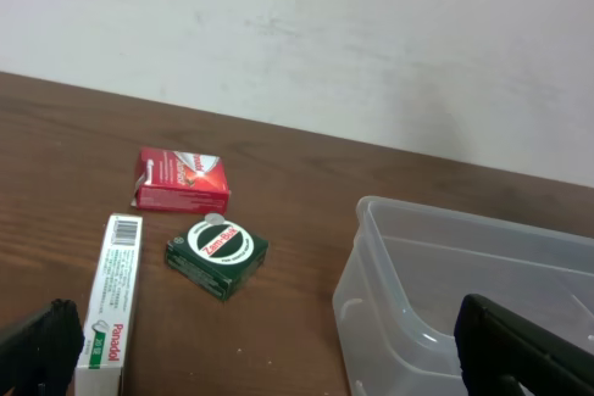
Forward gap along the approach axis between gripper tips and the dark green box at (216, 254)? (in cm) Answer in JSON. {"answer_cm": 18.9}
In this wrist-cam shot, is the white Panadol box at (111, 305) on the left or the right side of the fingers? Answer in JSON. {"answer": "left"}
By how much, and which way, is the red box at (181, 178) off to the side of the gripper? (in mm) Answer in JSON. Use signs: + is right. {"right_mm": -76}
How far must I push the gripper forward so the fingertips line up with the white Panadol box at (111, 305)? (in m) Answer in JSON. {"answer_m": 0.100}
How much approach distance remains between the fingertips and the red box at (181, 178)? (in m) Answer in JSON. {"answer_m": 0.275}
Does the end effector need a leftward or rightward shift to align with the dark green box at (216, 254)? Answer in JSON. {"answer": "left"}
